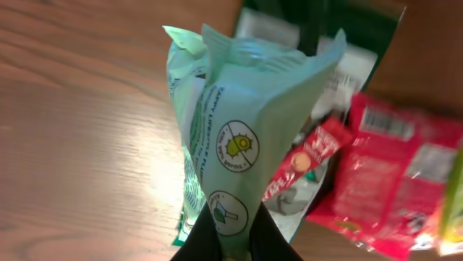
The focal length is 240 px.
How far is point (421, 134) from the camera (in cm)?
21.0
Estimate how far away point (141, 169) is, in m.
0.256
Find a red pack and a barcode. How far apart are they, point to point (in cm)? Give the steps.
Red pack: at (378, 206), depth: about 22.4 cm
Barcode: at (380, 123), depth: about 21.3 cm
Gap in the image plane: about 8.0 cm
Depth gap = 22.4 - 21.3 = 1.1 cm
Straight-line distance = sqrt(gap in the image plane^2 + depth gap^2) = sqrt(8.0^2 + 1.1^2) = 8.1 cm
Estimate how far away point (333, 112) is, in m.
0.228
